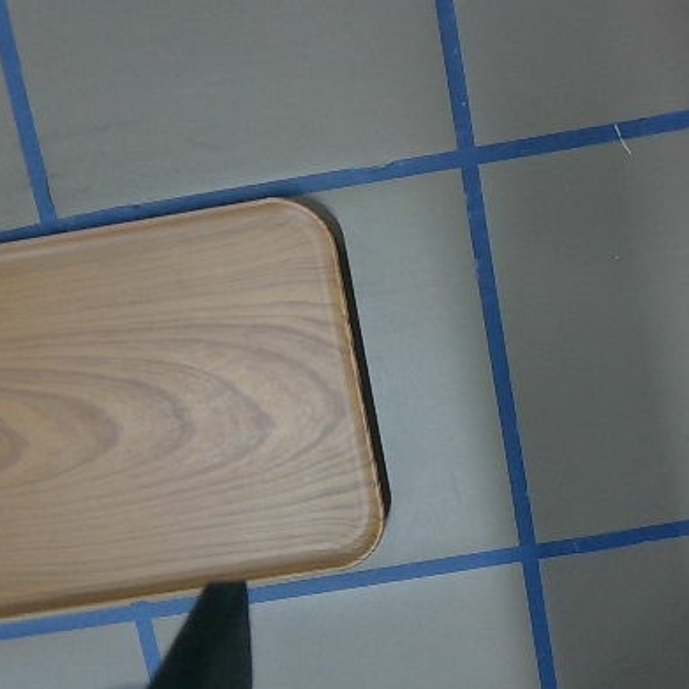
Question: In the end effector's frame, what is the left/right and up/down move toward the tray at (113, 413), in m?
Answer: left: 0.199 metres / down: 0.040 metres

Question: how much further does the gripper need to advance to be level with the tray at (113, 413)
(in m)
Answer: approximately 0.319 metres

